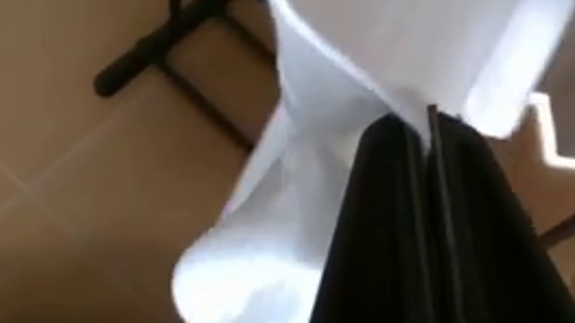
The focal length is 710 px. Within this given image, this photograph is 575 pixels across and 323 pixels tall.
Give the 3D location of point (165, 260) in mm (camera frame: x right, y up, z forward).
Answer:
(-213, -178, 1295)

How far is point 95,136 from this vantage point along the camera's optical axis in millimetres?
1370

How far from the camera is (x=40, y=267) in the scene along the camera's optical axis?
1280 millimetres

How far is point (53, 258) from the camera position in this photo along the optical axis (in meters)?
1.286

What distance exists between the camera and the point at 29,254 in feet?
4.220

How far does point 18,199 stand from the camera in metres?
1.318

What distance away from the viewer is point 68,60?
1421mm

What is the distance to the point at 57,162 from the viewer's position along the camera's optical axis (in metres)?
1.347

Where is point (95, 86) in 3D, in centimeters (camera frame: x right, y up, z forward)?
(-36.0, 14.3, 140.2)

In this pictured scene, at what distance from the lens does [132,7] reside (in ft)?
4.832

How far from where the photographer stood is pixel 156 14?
147.4cm
